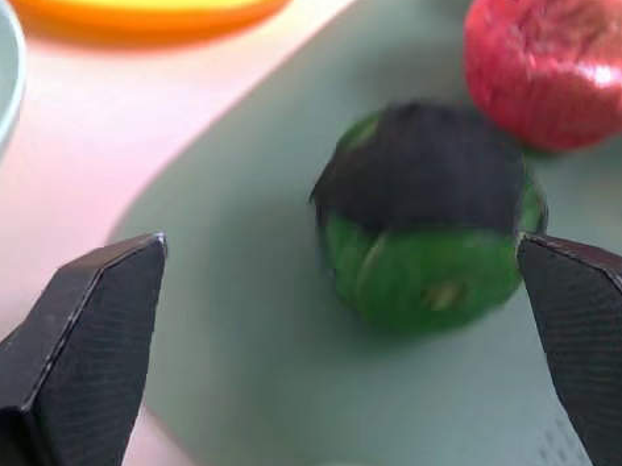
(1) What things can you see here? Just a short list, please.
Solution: Green and black round object, shiny red round object, part of an orange-yellow object, grey-green surface, dark gripper fingers
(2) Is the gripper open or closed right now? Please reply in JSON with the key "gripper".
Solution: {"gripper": "open"}
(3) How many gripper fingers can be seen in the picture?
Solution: Two fingers
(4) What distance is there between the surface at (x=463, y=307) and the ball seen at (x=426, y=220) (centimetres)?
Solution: About 2.6 cm
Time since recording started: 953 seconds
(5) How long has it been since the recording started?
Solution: It has been 953 seconds since the recording started.
